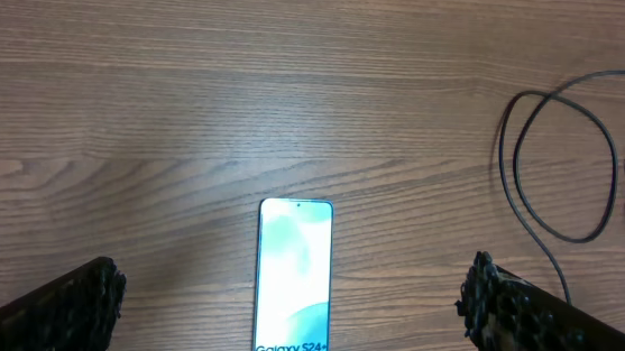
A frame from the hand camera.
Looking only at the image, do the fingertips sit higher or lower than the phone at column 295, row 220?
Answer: lower
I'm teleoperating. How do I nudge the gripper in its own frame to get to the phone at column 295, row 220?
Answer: 0.2cm left; 15.2cm down; 22.7cm forward
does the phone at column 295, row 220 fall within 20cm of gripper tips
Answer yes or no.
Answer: no
